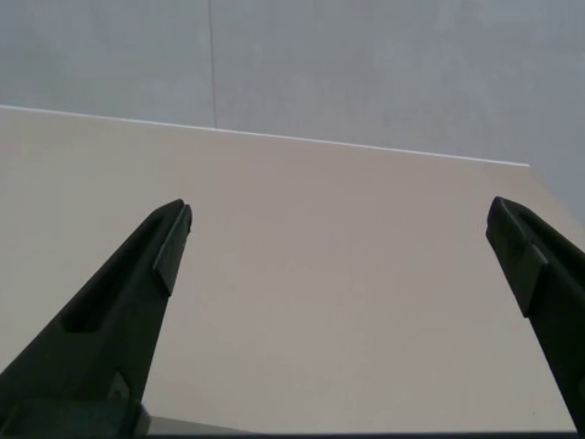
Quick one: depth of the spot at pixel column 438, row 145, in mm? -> 739mm.
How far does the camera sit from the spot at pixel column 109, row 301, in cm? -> 8.5cm.
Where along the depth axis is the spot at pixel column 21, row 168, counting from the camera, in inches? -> 23.6in.
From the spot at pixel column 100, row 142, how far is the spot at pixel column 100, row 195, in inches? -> 6.4in.
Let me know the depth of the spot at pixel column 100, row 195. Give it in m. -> 0.551m.
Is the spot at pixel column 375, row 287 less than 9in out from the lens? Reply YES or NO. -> NO.
